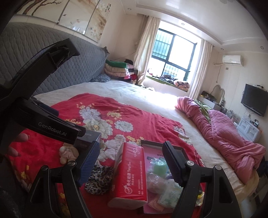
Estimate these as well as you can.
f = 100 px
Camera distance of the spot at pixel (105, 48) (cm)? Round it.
About 173 centimeters from the camera.
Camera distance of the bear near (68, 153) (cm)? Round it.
About 27 centimeters from the camera.
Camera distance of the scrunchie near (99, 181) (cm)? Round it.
About 22 centimeters from the camera.
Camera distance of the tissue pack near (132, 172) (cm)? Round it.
About 21 centimeters from the camera.
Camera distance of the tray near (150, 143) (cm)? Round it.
About 44 centimeters from the camera.
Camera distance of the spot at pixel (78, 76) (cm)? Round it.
About 107 centimeters from the camera.
